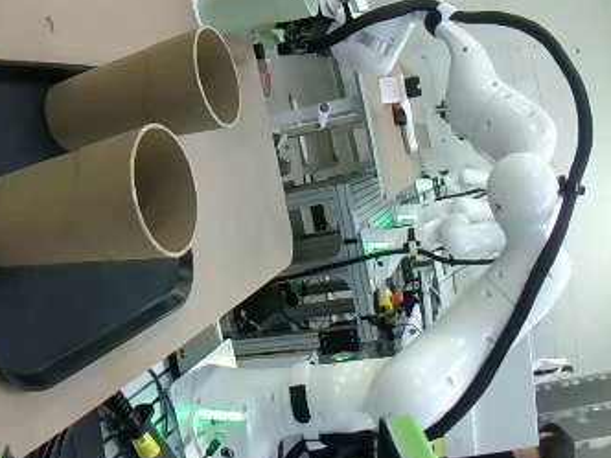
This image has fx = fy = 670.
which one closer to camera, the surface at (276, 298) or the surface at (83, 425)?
the surface at (83, 425)
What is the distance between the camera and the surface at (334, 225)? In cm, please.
~269.0cm
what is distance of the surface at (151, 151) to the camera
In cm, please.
~44.1cm
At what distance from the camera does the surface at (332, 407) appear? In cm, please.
~99.7cm
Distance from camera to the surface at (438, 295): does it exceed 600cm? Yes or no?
no
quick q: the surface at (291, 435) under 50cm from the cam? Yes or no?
no
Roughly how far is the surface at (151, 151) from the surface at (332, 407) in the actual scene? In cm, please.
~66.1cm
